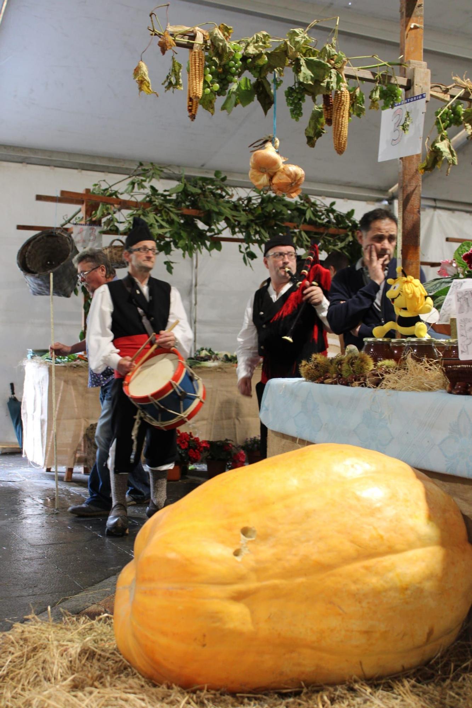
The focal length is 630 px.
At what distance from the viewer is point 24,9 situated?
521 centimetres

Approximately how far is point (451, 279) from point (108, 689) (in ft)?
5.88

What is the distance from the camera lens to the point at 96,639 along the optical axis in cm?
137

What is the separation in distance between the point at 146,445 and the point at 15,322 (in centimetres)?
408

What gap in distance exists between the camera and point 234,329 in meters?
8.30

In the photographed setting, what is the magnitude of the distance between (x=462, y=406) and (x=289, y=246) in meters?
2.61

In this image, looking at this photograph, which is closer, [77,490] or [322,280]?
[322,280]

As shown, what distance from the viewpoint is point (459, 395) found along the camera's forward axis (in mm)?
1463

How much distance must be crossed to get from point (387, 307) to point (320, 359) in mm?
756

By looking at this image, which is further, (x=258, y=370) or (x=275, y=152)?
(x=258, y=370)

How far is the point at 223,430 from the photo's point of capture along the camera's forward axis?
18.9ft

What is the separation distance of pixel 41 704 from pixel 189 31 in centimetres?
238

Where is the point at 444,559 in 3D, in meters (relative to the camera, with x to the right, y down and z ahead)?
(0.38, 0.38, 1.17)

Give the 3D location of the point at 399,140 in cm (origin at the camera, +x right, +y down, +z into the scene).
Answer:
(61, -80, 236)

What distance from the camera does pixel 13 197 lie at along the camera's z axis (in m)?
7.24

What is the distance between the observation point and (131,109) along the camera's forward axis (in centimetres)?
648

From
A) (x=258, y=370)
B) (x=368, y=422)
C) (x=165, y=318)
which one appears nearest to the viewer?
(x=368, y=422)

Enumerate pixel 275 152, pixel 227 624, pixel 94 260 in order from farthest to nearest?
1. pixel 94 260
2. pixel 275 152
3. pixel 227 624

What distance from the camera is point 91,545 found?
11.2 feet

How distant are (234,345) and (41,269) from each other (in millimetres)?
3014

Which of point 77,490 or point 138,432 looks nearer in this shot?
point 138,432

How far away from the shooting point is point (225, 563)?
1.08 metres

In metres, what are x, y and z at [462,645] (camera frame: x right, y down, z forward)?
(0.45, 0.58, 1.26)
